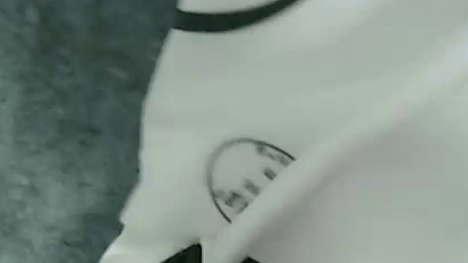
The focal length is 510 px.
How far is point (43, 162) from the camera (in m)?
0.154
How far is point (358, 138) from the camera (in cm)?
14.1
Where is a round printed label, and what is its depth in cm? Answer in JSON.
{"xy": [246, 177], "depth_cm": 14.7}
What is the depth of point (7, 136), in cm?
15.2
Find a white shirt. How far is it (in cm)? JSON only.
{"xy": [426, 125], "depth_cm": 14.0}
